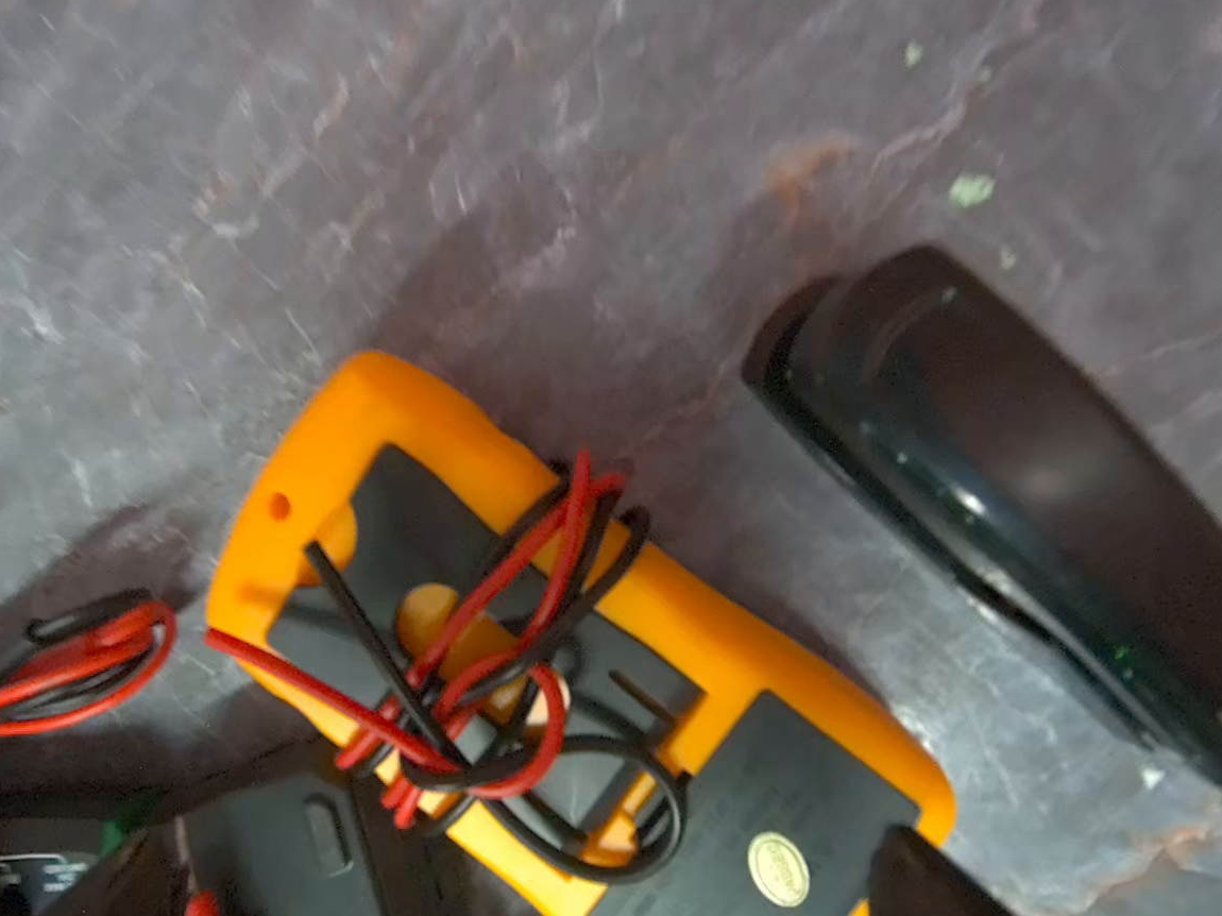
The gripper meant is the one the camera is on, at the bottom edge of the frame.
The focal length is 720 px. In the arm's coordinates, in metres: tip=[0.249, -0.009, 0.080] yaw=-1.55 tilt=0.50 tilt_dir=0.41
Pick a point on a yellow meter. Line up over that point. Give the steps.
Yellow meter: pixel (564, 682)
Where the gripper would land: (544, 794)
Gap right in the image: about 0.001 m
Gap up in the image: about 0.014 m
Image right, in the arm's axes = (cos(yaw), sin(yaw)) = (cos(-1.55), sin(-1.55)) = (0.021, -1.000)
Image up, in the arm's axes = (-sin(yaw), cos(yaw)) = (1.000, 0.021)
Move = gap right * image right + gap up * image up = 0.001 * (0.021, -1.000) + 0.014 * (1.000, 0.021) = (0.014, -0.001) m
New position = tip + move = (0.249, -0.009) + (0.014, -0.001) = (0.263, -0.010) m
Length of the move = sqrt(0.014^2 + (-0.001)^2) = 0.014 m
Lined up before moving (within 0.02 m)? 0.014 < 0.02, so yes
